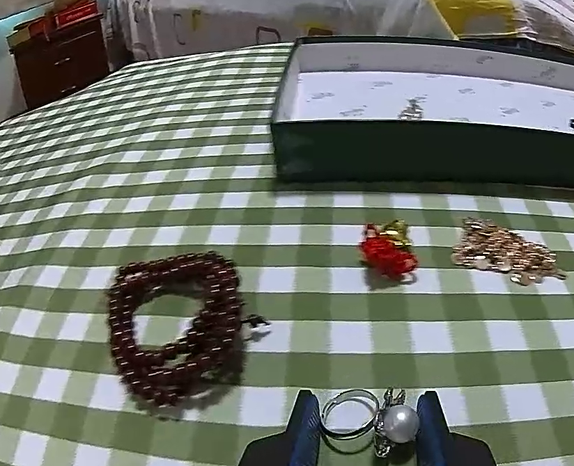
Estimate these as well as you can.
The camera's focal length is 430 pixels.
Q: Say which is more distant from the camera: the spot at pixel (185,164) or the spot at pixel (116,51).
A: spot at pixel (116,51)
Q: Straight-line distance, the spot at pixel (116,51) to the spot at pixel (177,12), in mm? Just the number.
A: 1074
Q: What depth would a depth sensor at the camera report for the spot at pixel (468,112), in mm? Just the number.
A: 297
